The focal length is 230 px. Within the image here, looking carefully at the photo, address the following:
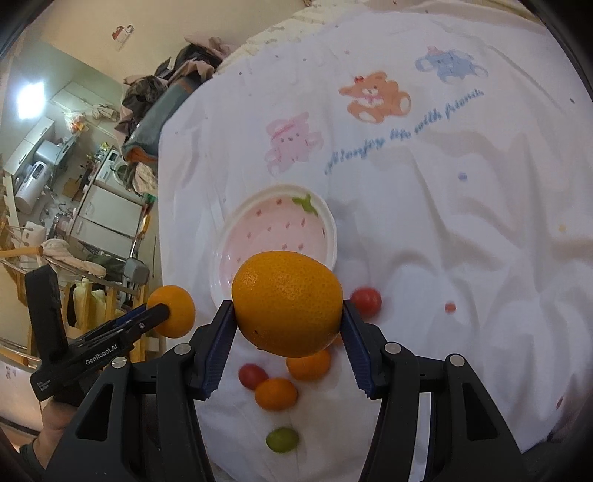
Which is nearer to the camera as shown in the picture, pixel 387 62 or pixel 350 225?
pixel 350 225

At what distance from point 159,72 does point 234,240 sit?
1321 mm

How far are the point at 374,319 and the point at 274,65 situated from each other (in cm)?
68.3

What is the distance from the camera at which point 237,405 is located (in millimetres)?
231

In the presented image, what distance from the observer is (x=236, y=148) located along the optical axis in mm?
443

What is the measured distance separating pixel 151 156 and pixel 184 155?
0.359ft

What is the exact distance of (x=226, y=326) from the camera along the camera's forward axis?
3.81 inches

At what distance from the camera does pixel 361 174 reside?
257 mm

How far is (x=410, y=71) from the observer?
9.83 inches

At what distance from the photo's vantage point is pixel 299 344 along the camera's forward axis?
10.2cm

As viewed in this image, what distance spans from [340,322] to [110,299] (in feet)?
5.746

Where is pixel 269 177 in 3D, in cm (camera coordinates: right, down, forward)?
(-2.9, -11.4, 36.1)

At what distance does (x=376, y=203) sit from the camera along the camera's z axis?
0.234 meters

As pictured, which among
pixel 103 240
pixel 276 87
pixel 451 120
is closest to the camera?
pixel 451 120

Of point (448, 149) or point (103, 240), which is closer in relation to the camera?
point (448, 149)

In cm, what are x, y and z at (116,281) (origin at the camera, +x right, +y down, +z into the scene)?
(-173.0, 35.1, 182.4)

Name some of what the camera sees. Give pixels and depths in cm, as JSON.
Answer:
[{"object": "green grape", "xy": [282, 439], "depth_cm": 16.8}]

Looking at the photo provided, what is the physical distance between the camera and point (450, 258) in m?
0.170
